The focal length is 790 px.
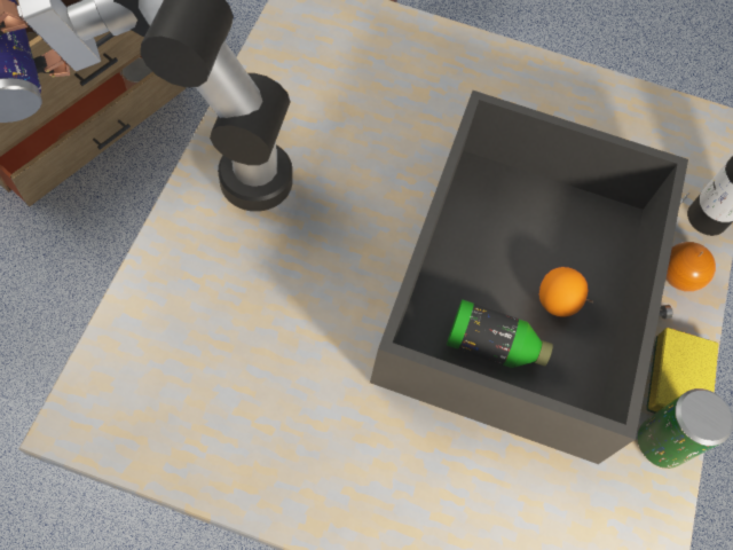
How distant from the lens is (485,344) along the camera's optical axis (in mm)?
978

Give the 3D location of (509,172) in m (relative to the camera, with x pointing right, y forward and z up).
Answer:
(0.209, 1.156, 0.150)

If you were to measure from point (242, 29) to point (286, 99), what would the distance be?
4.814 ft

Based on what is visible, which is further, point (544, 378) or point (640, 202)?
point (640, 202)

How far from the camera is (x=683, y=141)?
3.970 ft

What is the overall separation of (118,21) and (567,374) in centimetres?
72.0

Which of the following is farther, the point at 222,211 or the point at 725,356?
the point at 725,356

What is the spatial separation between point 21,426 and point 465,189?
3.987ft

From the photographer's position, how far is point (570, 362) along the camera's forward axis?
1.030 meters

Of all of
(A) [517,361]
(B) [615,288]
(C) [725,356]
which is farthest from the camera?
(C) [725,356]

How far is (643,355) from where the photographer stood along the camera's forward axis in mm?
914

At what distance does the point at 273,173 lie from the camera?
3.527 ft

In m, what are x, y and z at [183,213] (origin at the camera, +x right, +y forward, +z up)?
(-0.252, 1.088, 0.084)

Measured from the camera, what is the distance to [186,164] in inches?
44.26

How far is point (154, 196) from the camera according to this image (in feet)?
6.792

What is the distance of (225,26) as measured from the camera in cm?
88.3

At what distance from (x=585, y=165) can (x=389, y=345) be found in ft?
1.378
